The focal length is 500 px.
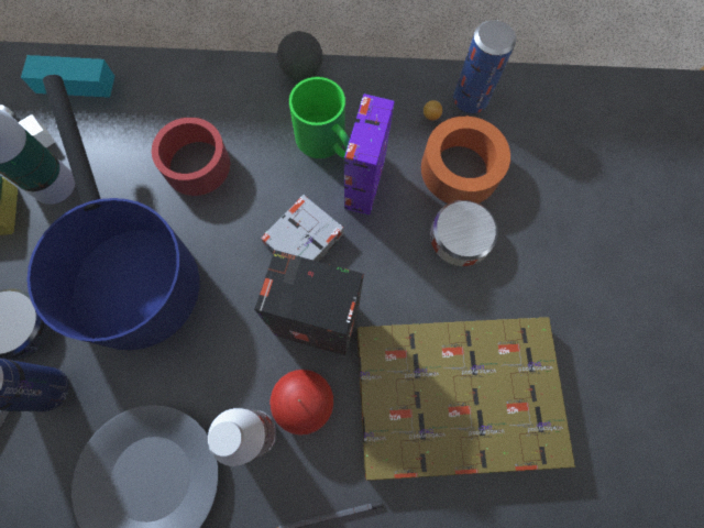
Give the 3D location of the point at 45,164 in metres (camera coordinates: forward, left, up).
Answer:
(0.635, 0.387, 0.126)

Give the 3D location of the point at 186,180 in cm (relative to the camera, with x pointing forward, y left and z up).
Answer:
(65.9, 21.7, 10.9)

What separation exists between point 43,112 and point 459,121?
0.602 meters

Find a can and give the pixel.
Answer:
(463, 232)

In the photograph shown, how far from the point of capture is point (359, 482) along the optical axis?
59.7cm

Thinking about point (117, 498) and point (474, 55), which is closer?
point (117, 498)

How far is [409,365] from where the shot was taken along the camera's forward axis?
606mm

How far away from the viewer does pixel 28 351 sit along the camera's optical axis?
617 mm

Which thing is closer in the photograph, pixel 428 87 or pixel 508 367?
pixel 508 367

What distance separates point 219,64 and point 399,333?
1.617 ft

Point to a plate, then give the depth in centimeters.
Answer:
[145,472], 59.3 centimeters

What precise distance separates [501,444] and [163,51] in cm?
73.3

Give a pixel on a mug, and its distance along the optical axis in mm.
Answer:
(319, 108), 723 mm

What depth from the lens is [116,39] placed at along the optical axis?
3.457 ft

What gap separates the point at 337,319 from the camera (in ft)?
1.605

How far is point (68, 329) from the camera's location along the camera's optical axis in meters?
0.583

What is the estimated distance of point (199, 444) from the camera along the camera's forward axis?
59.2cm

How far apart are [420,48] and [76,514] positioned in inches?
38.85

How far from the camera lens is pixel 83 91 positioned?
73.7cm
